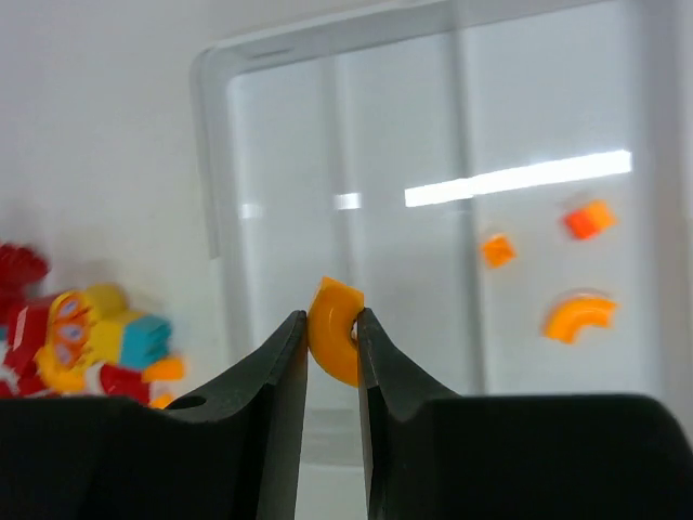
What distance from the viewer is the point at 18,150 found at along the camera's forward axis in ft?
1.182

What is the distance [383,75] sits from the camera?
0.272m

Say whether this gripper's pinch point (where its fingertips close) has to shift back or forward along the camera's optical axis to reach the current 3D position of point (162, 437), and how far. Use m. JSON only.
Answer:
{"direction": "back", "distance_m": 0.117}

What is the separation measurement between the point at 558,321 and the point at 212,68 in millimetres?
269

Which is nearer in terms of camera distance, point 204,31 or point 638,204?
point 638,204

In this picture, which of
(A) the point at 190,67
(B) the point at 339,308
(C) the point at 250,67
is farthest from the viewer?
(A) the point at 190,67

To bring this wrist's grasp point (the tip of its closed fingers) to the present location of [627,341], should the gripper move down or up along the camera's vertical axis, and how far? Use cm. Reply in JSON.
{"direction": "down", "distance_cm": 2.7}

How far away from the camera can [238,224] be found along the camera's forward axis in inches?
12.06

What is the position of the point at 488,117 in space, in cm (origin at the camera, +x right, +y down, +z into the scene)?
(8.5, -8.8, 25.9)

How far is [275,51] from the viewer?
0.271 metres

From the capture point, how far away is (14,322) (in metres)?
0.342

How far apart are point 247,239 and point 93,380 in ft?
0.633

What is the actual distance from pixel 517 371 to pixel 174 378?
25.4 cm

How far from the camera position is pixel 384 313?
0.286 meters

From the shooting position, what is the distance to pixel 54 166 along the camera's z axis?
35.2cm

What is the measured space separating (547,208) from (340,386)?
0.572ft

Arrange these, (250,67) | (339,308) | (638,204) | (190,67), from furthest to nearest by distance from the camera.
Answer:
(190,67) → (250,67) → (638,204) → (339,308)

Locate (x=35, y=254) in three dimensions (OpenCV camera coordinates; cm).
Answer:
(-26.7, -0.8, 36.0)

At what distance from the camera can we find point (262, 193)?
0.300m

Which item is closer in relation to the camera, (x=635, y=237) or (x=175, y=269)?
(x=635, y=237)

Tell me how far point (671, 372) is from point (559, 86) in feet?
0.588

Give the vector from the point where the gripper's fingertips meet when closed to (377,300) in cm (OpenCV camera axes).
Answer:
(2.4, 0.6, 13.7)

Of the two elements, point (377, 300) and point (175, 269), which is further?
point (175, 269)

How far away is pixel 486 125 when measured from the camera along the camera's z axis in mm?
259

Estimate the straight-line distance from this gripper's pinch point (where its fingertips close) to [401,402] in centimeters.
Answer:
11.6

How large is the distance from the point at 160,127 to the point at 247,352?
0.182 m

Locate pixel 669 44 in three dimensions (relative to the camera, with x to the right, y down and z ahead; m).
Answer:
(0.176, -0.120, 0.232)
